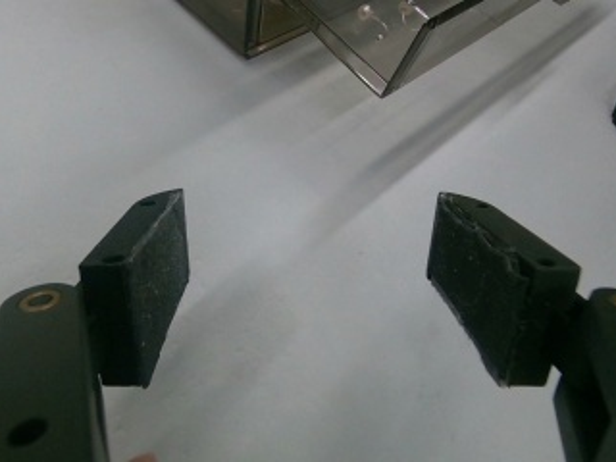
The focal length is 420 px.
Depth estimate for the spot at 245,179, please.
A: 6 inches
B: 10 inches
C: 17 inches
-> A
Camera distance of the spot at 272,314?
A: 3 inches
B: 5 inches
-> B
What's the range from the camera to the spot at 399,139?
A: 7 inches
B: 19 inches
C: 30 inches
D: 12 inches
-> A
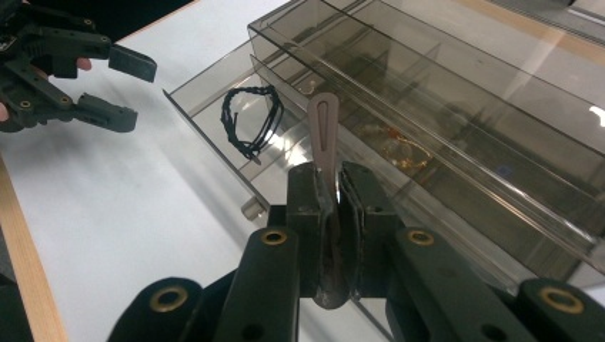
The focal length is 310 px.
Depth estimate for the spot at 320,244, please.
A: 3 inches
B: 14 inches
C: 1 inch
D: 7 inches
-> A
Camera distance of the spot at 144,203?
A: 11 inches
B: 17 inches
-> A
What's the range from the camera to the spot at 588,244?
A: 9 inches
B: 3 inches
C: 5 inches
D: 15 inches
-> C
